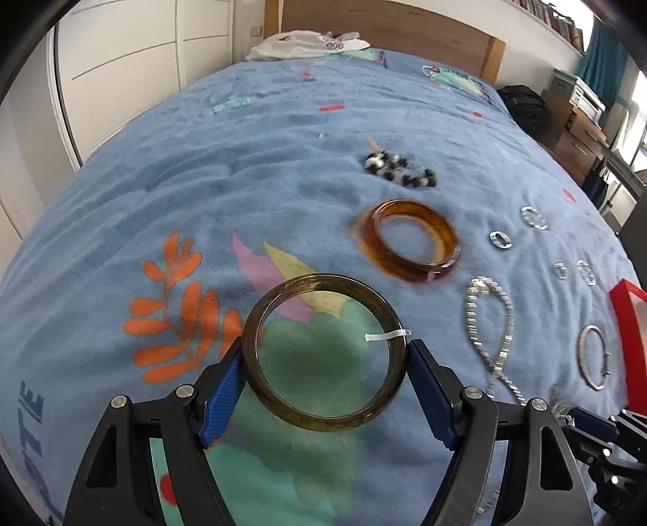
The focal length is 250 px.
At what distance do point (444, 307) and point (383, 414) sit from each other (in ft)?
0.26

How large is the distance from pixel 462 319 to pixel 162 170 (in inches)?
12.32

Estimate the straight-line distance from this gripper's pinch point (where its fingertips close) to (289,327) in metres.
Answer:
0.02

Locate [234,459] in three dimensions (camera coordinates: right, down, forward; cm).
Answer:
(-4.7, 9.1, 9.2)

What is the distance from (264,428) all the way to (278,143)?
26.0cm

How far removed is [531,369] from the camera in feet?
0.41

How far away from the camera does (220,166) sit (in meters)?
0.21

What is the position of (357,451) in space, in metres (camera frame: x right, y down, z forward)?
(0.014, 0.087, 0.101)

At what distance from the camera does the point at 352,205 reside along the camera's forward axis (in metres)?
0.19

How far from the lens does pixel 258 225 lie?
17.1 centimetres

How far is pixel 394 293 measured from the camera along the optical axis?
0.15m

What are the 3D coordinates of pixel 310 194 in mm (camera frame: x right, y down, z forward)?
(-15, -65, 193)

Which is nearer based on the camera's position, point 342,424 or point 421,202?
point 342,424

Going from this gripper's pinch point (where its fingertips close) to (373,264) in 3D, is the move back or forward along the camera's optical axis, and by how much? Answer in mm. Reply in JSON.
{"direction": "forward", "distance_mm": 32}

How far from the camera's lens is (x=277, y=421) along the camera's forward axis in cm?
10.7

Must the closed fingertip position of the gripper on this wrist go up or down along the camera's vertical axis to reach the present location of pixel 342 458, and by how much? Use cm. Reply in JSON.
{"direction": "down", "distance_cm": 5.4}

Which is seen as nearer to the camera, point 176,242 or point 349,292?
point 349,292

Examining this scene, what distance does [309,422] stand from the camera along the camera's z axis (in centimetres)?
8.6

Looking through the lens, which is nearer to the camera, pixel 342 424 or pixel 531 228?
pixel 342 424

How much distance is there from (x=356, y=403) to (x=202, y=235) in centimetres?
15.0

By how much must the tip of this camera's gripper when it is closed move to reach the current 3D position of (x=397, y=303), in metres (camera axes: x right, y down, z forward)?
(0.043, -0.018, 0.017)

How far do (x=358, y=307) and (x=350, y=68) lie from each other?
0.94 meters

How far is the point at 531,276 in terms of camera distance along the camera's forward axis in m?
0.17

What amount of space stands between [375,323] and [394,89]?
663 millimetres

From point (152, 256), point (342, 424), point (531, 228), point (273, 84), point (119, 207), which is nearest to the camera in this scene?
point (342, 424)

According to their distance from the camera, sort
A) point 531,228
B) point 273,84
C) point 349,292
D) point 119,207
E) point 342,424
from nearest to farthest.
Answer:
point 342,424
point 349,292
point 119,207
point 531,228
point 273,84

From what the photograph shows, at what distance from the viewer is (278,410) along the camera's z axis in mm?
88
